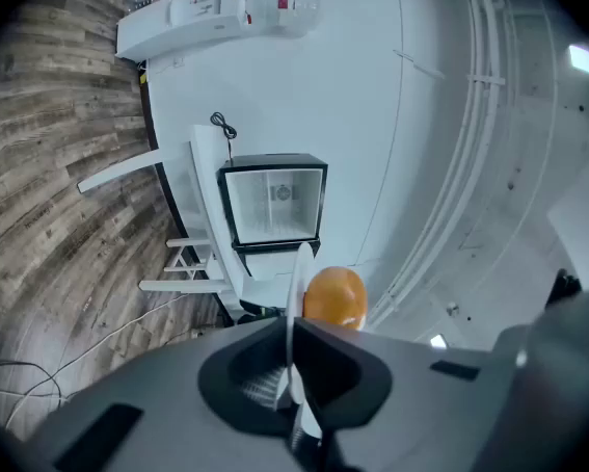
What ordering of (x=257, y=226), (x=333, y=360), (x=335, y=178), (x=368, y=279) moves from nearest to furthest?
(x=333, y=360), (x=257, y=226), (x=335, y=178), (x=368, y=279)

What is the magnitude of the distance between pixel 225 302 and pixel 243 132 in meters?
2.298

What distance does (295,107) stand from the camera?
0.999m

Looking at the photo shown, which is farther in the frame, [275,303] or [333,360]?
[275,303]

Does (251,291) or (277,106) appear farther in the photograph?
(251,291)

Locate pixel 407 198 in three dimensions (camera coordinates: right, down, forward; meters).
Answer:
(1.349, -0.463, 1.621)

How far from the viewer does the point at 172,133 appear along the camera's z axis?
2.971 feet

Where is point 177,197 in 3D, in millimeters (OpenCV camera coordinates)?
(-1052, -359, 1197)

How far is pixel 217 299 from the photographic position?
212.2 centimetres

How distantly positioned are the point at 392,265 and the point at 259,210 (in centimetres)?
243.3

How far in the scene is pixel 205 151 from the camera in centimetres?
48.9

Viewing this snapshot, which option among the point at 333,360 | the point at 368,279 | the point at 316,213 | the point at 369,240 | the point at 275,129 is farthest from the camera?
the point at 368,279

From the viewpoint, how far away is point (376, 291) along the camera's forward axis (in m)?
2.840

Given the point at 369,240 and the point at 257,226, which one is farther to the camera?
the point at 369,240

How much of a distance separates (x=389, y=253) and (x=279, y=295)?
70.84 inches

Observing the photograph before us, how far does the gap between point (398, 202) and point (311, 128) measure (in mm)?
1292

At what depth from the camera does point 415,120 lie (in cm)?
109.9

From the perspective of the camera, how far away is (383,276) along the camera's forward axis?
2.529 metres

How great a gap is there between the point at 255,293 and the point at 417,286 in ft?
8.097

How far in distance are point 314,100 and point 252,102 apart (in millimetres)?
456

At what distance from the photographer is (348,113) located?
106.7 cm

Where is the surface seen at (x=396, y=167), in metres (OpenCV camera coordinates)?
(1.048, -0.710, 1.392)

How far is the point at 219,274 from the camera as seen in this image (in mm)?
1327
